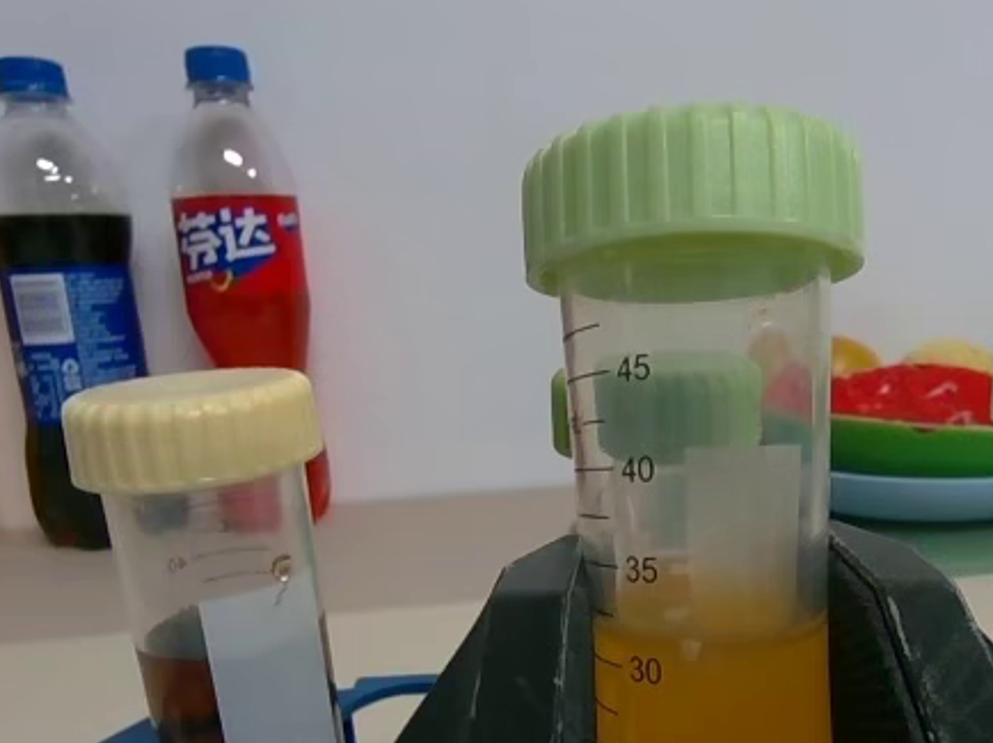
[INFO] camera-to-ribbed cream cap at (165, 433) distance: 12.4 centimetres
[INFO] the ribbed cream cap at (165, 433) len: 3.5 centimetres
